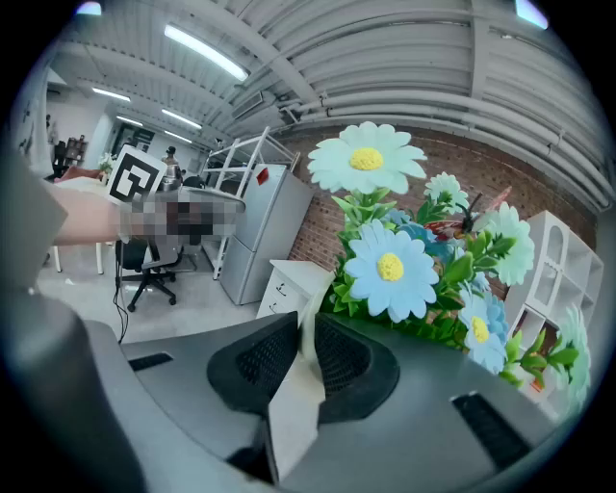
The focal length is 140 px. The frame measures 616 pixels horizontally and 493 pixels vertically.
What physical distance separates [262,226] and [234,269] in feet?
1.931

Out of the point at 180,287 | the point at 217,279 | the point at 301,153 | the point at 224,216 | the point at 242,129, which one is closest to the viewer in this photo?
the point at 224,216

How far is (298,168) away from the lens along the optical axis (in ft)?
6.193

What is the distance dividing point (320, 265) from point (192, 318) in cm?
136.0

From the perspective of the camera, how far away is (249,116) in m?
1.977

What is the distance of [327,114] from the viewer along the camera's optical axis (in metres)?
1.400

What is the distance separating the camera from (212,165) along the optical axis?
294.2 cm

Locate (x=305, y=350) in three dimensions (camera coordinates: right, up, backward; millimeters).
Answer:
(-2, -83, -100)

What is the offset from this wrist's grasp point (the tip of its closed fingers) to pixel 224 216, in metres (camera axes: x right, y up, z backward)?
(-0.114, 0.095, -0.085)

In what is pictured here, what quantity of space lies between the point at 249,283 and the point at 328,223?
1.043 m

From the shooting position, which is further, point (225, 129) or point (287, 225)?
point (225, 129)

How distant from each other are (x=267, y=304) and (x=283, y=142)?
2492 mm

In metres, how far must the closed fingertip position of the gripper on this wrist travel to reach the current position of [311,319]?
0.011

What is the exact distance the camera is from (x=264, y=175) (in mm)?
1275

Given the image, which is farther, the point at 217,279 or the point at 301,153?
the point at 301,153

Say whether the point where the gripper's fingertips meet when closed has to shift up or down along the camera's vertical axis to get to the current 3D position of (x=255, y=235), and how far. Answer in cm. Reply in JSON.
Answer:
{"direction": "up", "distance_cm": 14.4}

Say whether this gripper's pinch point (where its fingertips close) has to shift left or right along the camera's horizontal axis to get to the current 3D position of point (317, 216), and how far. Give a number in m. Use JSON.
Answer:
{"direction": "right", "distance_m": 0.105}

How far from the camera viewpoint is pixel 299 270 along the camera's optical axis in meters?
1.176

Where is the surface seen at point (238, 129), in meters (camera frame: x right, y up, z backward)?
(-1.569, 2.587, -2.552)

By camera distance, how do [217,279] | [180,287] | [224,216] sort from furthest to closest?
1. [217,279]
2. [180,287]
3. [224,216]

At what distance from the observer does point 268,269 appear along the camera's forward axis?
5.066 ft

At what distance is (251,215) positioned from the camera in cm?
134.5

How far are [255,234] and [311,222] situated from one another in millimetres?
672

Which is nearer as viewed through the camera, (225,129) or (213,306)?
(213,306)

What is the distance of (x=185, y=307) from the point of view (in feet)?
3.523

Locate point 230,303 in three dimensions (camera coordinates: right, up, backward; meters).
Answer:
(-0.845, -0.634, -1.404)

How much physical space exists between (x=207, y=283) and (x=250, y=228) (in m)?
0.941
